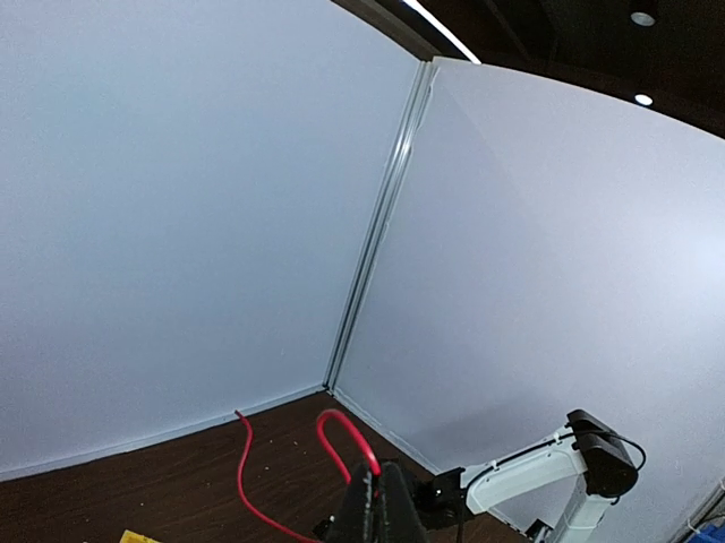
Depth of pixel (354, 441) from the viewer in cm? 90.1 cm
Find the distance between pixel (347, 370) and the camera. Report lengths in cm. 109.6 cm
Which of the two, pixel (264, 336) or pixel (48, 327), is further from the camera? pixel (264, 336)
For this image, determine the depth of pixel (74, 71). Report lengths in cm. 35.5 cm
